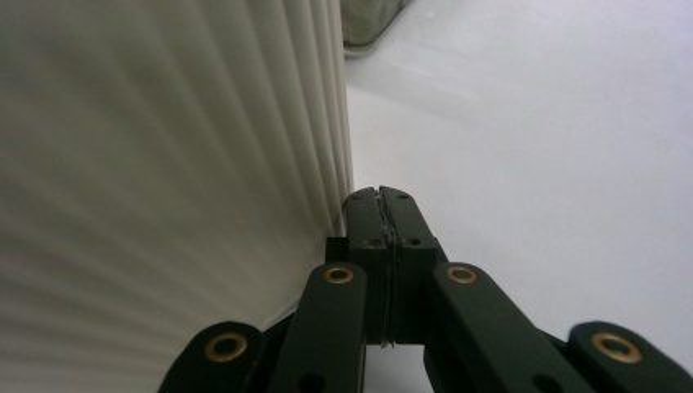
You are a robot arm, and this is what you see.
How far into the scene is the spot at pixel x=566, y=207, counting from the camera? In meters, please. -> 0.127 m
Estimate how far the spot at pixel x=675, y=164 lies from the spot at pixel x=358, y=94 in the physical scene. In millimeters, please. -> 126 mm
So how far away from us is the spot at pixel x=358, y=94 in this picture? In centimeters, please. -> 16.0 cm
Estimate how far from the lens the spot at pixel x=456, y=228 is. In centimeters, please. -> 12.6 cm
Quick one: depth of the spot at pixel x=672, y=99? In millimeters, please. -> 147 mm
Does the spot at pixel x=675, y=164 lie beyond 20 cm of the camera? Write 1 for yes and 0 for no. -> 0
